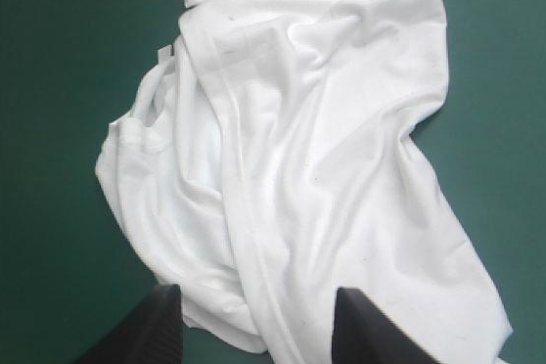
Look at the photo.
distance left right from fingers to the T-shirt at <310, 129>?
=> 4.9 centimeters right
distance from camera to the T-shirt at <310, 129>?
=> 41.5 centimeters
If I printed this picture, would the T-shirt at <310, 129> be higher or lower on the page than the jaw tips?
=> higher
